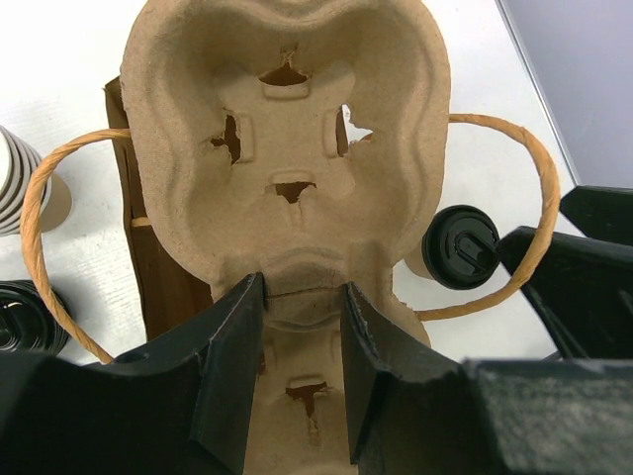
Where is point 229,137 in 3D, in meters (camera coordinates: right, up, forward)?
(-0.035, 0.043, 0.161)

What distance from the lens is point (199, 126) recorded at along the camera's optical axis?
139mm

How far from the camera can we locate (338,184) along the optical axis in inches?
6.53

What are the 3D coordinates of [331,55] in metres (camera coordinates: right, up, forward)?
(0.006, 0.069, 0.144)

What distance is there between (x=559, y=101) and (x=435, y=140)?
1.936ft

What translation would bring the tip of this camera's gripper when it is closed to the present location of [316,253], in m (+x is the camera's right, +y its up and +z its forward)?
(0.006, 0.013, 0.000)

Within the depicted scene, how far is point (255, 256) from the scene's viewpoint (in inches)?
5.97

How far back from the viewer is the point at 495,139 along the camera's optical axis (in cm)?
53.9

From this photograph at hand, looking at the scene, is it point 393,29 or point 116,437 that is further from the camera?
point 393,29

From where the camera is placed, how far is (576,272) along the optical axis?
0.125m

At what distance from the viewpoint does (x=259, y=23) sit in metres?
0.120

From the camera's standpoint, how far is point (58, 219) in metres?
0.377

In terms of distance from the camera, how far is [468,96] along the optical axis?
1.751ft

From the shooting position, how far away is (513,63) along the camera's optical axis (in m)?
0.557

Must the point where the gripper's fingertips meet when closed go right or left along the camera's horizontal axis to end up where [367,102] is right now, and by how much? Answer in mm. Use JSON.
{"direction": "right", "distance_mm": 26}

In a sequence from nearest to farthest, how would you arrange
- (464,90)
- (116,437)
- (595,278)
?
(116,437) → (595,278) → (464,90)

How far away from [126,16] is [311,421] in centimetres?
47.0

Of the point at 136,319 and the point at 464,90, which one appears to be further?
the point at 464,90

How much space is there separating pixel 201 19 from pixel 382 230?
0.306ft

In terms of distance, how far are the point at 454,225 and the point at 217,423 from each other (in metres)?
0.363

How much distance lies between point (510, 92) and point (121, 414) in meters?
0.634

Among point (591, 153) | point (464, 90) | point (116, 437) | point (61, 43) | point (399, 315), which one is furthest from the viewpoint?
point (591, 153)

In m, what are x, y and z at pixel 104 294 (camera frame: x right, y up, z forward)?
(-0.221, -0.055, 0.406)

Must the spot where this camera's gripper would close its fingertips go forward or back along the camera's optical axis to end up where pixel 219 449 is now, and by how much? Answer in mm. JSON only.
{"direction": "back", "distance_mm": 64}

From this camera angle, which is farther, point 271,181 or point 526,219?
point 526,219

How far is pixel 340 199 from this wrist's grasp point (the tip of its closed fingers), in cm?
4.2
